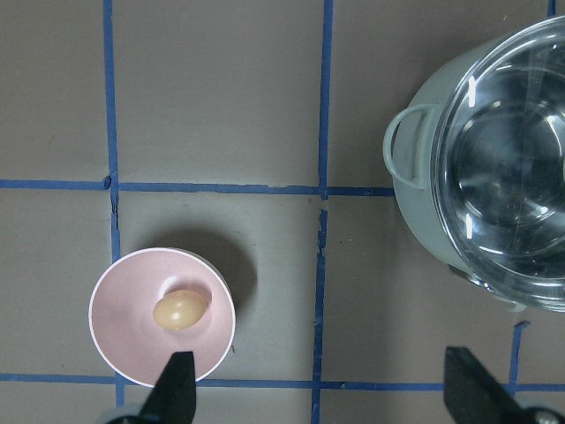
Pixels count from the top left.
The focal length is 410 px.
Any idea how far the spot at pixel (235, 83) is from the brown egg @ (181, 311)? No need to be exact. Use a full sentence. The straight-line distance between the spot at pixel (235, 83) and the brown egg @ (181, 311) is 26 centimetres.
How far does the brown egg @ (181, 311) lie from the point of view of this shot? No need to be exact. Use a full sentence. Seen from the camera, the brown egg @ (181, 311) lies at a depth of 45 centimetres.
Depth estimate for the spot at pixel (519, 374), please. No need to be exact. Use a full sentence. From where the picture was taken, the spot at pixel (519, 374) is about 50 centimetres away.
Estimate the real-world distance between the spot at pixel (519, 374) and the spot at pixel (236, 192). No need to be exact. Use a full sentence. The spot at pixel (519, 374) and the spot at pixel (236, 192) sit about 41 centimetres from each other.
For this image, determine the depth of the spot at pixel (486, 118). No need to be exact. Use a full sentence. The range from the camera to the spot at pixel (486, 118) is 42 centimetres.
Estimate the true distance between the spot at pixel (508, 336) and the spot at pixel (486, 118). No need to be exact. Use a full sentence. Measured point to point, the spot at pixel (508, 336) and the spot at pixel (486, 118) are 26 centimetres apart.
